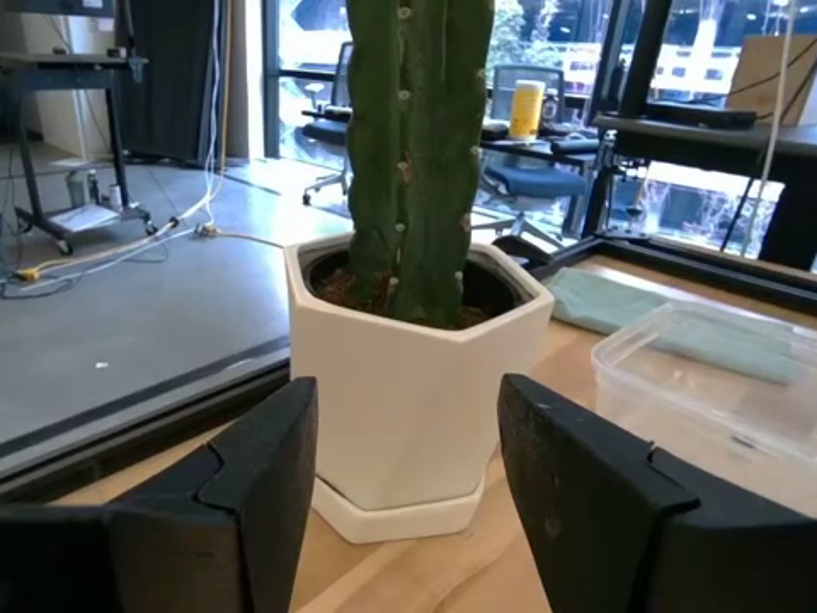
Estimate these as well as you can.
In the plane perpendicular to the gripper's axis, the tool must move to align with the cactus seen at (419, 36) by 0.7 inches right and 3.3 inches up.
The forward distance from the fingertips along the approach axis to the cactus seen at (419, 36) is 5.9 inches.
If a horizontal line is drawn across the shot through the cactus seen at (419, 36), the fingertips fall below it.
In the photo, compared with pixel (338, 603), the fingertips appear higher.
